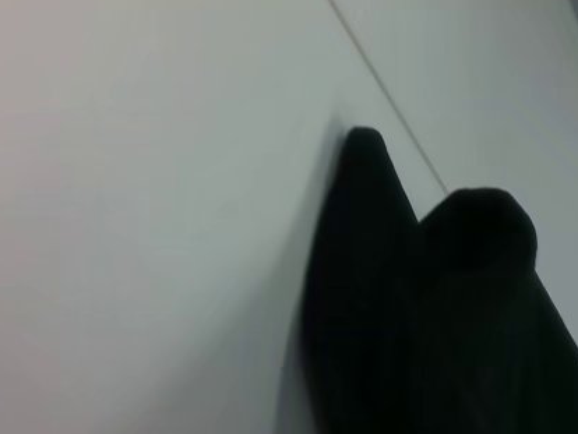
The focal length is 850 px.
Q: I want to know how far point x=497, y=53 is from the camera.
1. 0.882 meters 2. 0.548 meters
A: 2
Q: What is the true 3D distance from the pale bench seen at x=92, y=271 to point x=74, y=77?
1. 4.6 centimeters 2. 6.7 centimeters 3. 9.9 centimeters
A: 1
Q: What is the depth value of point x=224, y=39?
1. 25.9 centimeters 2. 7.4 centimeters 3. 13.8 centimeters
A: 1
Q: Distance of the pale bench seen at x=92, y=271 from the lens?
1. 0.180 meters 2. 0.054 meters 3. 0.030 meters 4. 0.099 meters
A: 1
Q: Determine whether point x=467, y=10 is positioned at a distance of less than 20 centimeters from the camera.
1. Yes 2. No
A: 2
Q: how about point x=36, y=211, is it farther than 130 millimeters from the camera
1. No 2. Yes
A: 2
